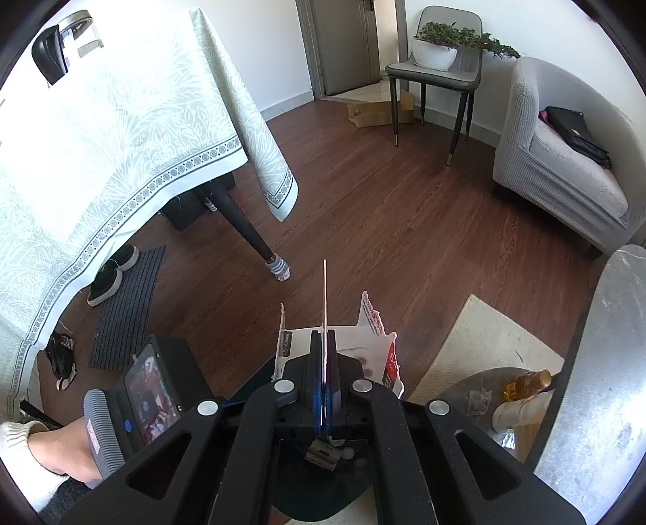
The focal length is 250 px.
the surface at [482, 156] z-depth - 40.3in
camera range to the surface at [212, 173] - 12.9in
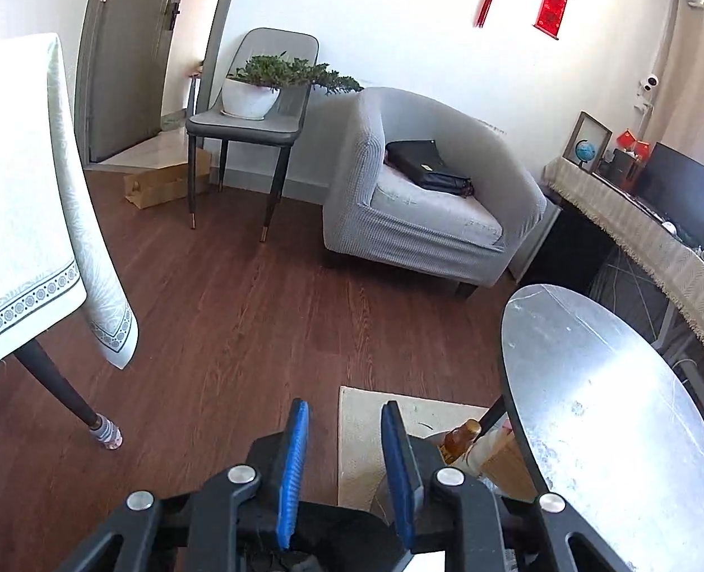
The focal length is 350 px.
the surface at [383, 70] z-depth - 52.0in
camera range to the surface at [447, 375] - 39.0in
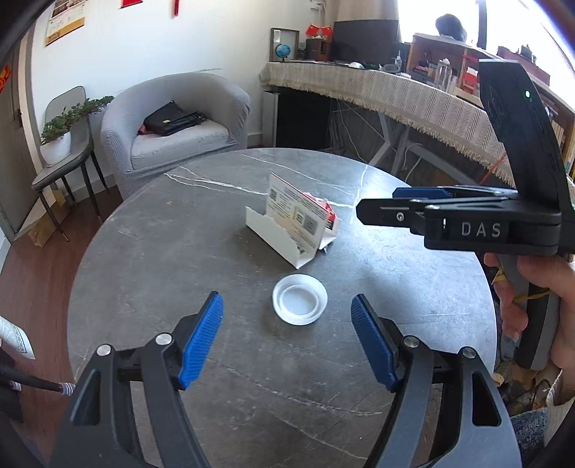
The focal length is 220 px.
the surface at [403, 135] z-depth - 37.1in
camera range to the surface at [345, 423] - 3.9in
